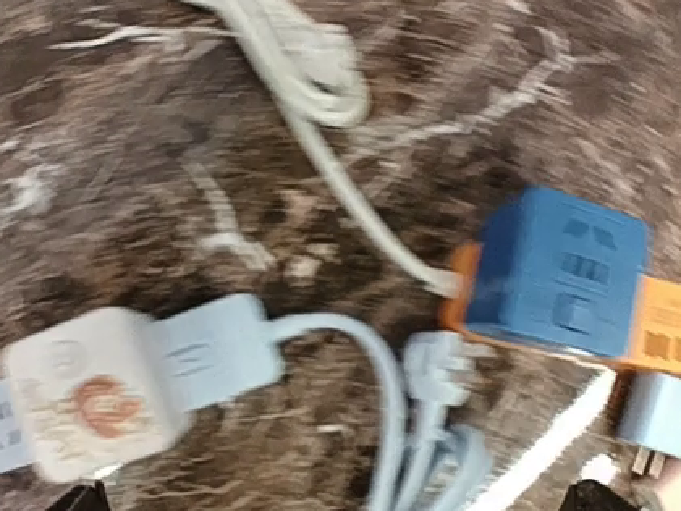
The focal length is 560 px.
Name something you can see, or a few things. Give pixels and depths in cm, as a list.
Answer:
- white adapter (86,396): 18.2 cm

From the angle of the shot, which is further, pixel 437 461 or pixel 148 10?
pixel 148 10

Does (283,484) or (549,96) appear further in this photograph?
(549,96)

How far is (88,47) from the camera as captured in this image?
0.969 ft

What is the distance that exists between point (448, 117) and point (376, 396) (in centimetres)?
16.1

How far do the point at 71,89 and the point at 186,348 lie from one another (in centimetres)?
17.0

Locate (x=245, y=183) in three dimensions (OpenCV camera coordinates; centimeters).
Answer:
(-5.1, -3.8, 29.1)

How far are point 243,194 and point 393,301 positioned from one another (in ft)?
0.317

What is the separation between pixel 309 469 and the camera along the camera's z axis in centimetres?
26.8

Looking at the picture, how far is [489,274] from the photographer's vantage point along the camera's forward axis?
0.217 meters

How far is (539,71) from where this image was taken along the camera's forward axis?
1.055 feet

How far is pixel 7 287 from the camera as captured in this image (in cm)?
26.7

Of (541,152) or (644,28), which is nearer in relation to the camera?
(541,152)

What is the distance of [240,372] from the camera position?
0.247 meters

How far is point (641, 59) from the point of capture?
0.334 meters

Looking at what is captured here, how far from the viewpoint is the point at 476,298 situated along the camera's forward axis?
8.66 inches

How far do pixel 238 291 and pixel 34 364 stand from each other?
4.64 inches

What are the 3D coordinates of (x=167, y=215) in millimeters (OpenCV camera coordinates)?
(-91, -20, 283)
